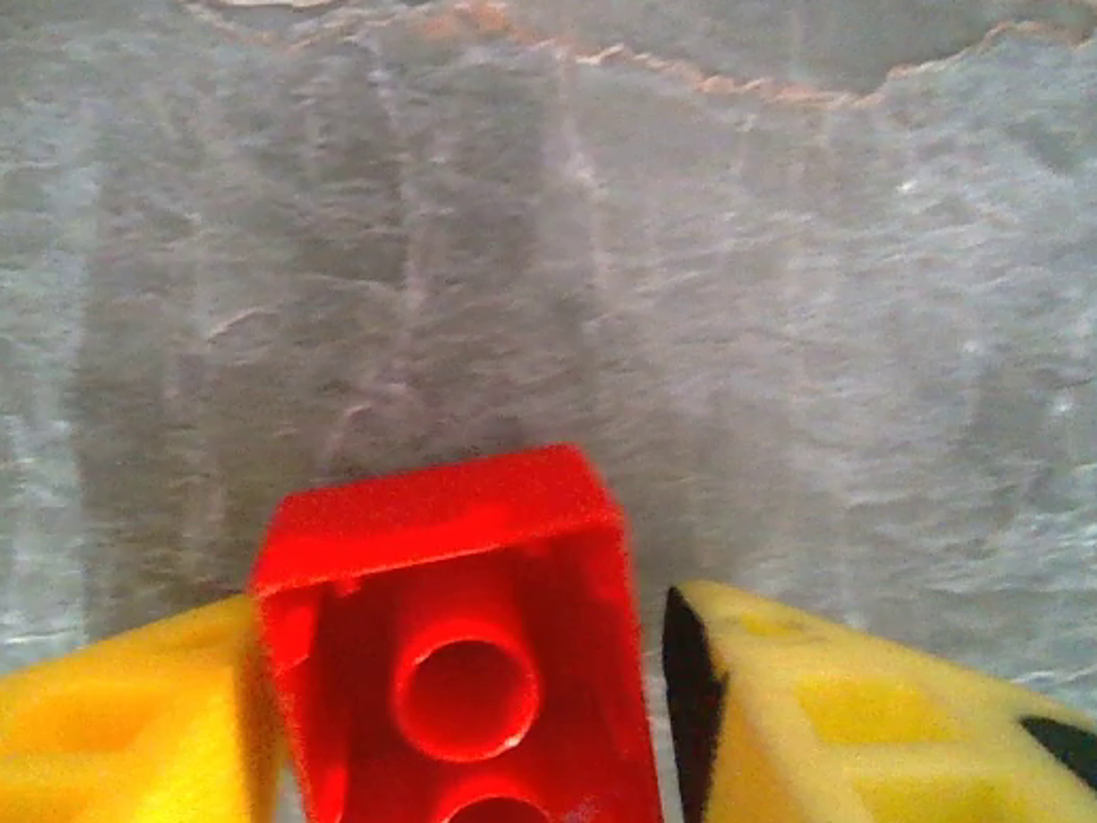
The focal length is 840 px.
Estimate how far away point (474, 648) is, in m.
0.069
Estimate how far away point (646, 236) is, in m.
0.090
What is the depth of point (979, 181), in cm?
9.3
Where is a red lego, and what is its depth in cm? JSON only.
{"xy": [448, 605], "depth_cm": 6.6}
